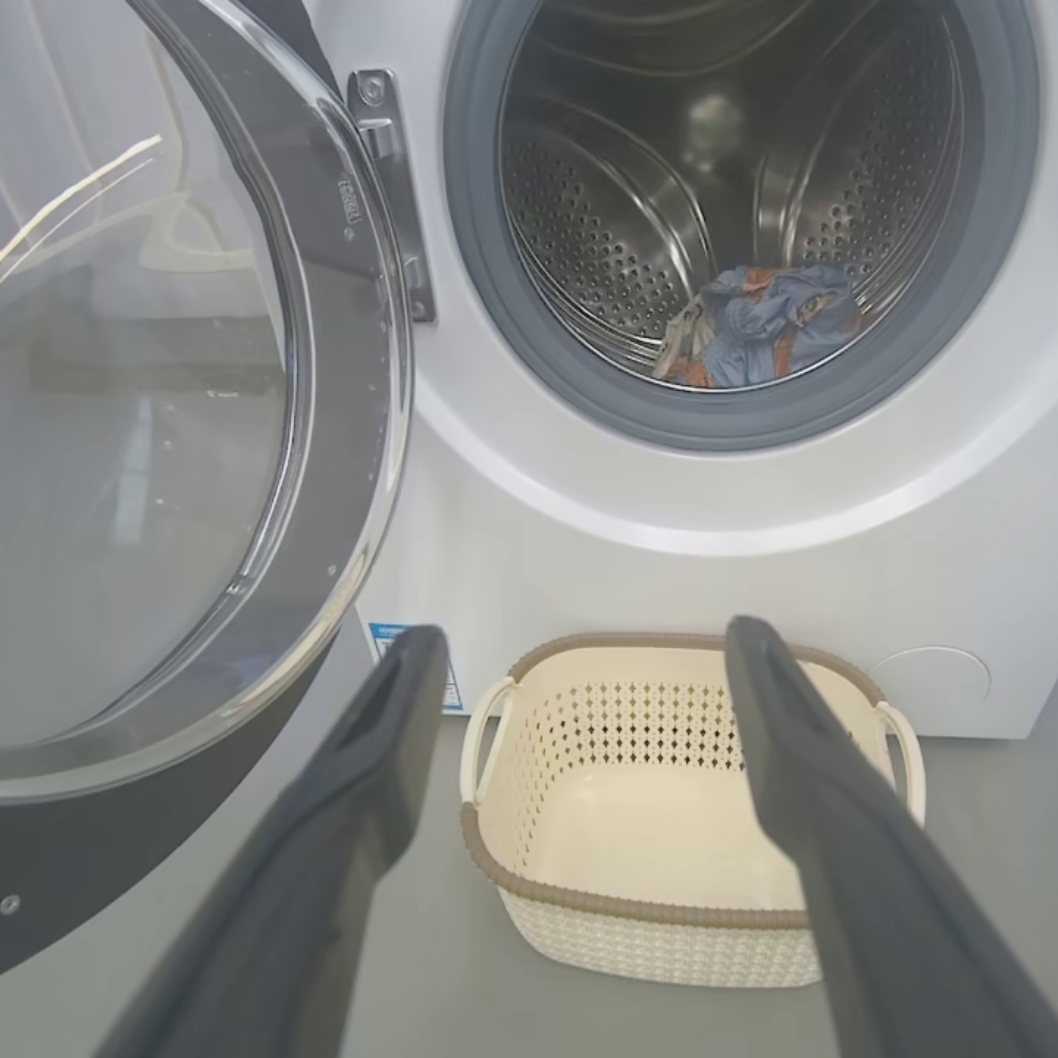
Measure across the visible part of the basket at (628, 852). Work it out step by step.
Physical size ≈ 23.6 cm
Opposite edges: (560, 640), (670, 981)
Size in pixels = sqrt((670 - 560)^2 + (981 - 640)^2) = 358 px
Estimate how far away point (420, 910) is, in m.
0.523
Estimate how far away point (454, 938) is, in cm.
50.6
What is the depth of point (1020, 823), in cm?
56.0
